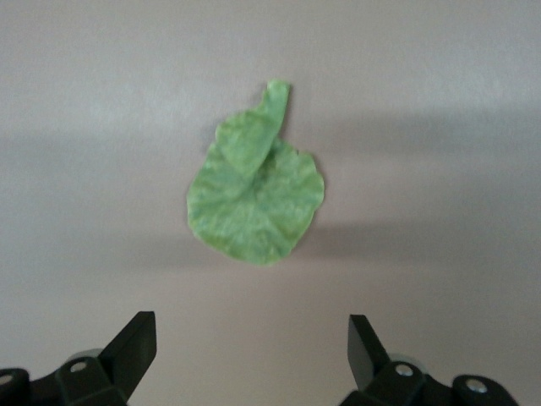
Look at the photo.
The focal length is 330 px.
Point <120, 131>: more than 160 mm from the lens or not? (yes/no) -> Yes
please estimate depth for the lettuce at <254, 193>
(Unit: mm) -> Approximately 270 mm
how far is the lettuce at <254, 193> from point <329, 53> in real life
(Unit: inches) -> Approximately 4.8 in
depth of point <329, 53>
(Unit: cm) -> Approximately 24.5 cm
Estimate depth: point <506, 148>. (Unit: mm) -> Approximately 254 mm
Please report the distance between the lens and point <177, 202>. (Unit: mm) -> Approximately 281 mm
